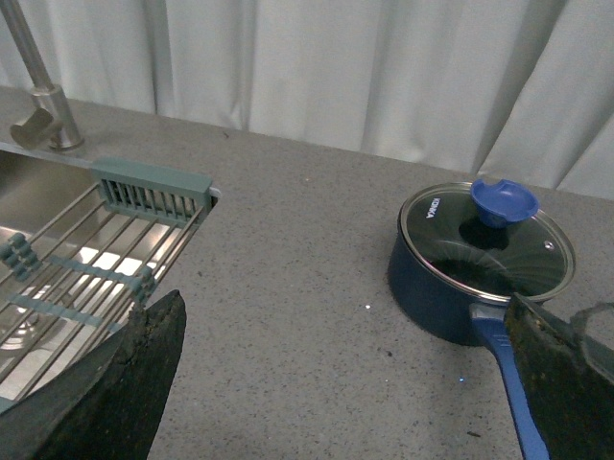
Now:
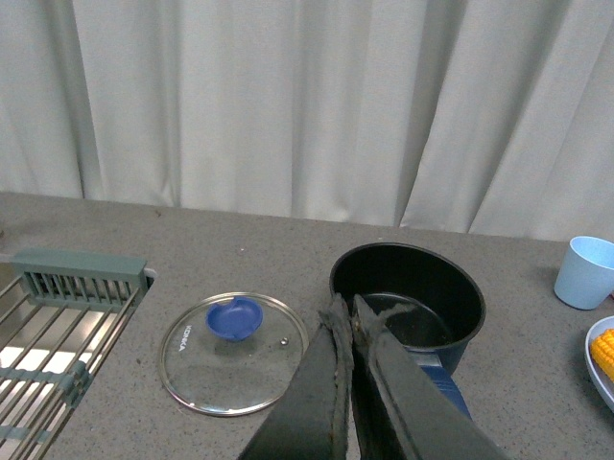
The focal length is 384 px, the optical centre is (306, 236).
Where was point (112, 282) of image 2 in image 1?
[179, 197]
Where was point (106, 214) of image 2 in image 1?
[177, 131]
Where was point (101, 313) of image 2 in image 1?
[167, 227]
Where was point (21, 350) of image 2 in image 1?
[96, 251]
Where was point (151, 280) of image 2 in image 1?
[215, 199]
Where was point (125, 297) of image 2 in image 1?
[189, 214]
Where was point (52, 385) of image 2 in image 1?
[122, 285]
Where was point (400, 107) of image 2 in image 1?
[504, 33]
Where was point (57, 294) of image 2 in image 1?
[129, 204]
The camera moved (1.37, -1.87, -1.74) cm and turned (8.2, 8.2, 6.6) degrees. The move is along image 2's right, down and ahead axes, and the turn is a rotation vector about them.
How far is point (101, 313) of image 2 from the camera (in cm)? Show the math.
Match in image 1: (167, 227)
Lens distortion: small
With the camera's turn undone = (167, 227) rotated by (-8.2, -8.2, -6.6) degrees = (102, 304)
Parallax in y = 304 − 313 = -9 px, too small to triangulate
Depth by eye ≈ 57.6 cm
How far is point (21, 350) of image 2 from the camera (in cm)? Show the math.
Match in image 1: (96, 251)
Lens distortion: small
With the camera's turn undone = (96, 251) rotated by (-8.2, -8.2, -6.6) degrees = (19, 342)
Parallax in y = 342 − 350 = -8 px, too small to triangulate
Depth by eye ≈ 50.3 cm
